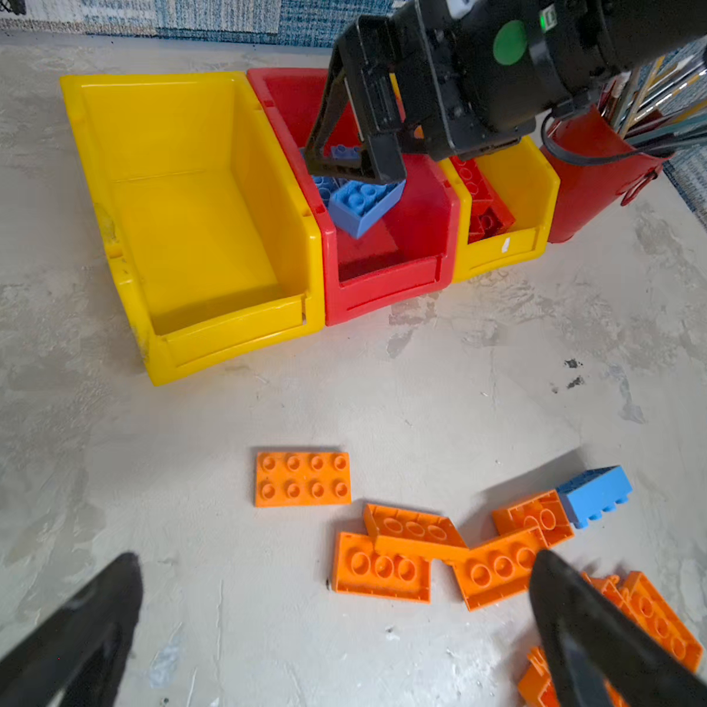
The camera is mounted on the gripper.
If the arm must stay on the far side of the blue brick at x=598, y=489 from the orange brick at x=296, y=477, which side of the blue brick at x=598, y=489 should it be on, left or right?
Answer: right
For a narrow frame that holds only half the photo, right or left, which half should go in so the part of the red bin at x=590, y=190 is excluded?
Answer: left
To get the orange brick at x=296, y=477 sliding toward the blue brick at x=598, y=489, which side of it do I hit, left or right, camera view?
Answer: left
